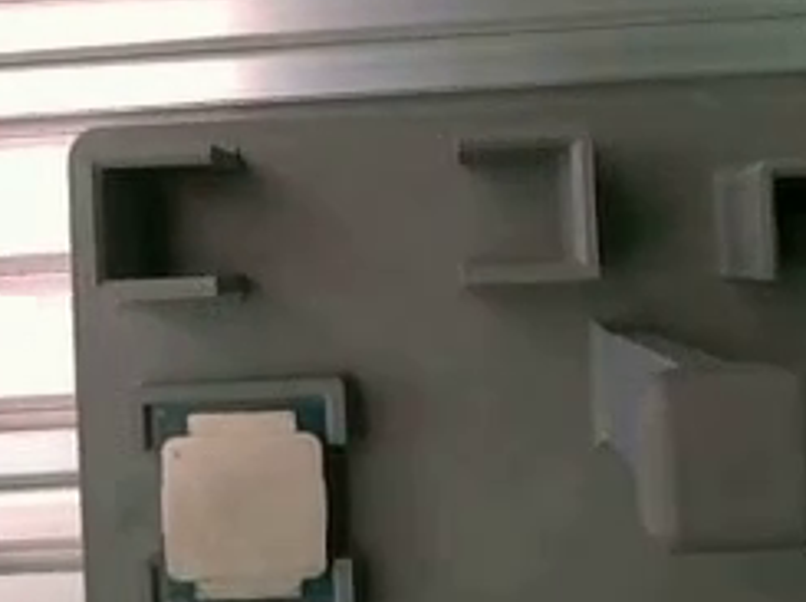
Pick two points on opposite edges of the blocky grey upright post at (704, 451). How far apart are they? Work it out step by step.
Actual size ~ 3.3 cm
Endpoints: (704, 353), (704, 551)
Size in the image = 551 - 353 = 198 px
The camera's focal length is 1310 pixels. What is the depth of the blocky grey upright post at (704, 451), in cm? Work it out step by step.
Distance = focal length * actual size / size in the image = 1310 * 3.3 / 198 = 21.8 cm
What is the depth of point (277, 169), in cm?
36.2
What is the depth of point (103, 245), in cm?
32.5
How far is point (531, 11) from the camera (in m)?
0.37
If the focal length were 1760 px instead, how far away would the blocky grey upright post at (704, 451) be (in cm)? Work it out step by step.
Distance = focal length * actual size / size in the image = 1760 * 3.3 / 198 = 29.3 cm
